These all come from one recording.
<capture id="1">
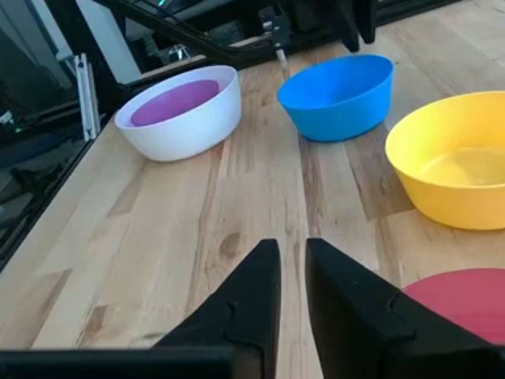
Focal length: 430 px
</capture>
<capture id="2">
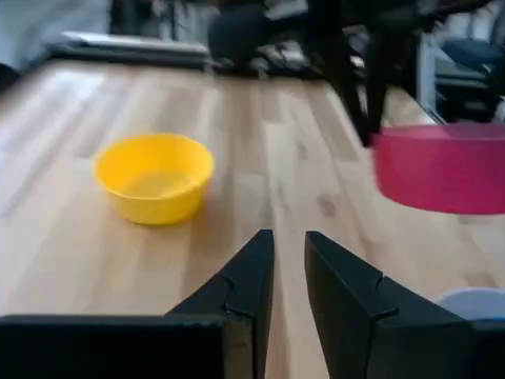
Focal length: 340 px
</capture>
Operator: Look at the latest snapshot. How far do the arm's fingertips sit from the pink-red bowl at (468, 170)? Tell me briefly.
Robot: Something like 5.2 inches.
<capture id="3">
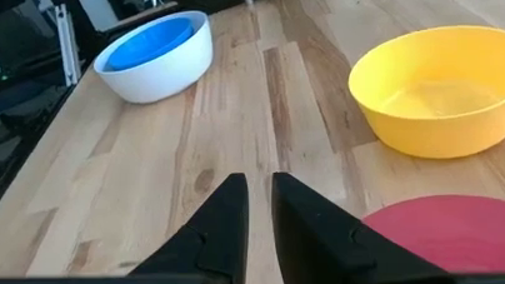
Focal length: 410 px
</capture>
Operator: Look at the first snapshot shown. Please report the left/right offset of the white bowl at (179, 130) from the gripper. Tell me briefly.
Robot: I'd say 4.0 inches left.
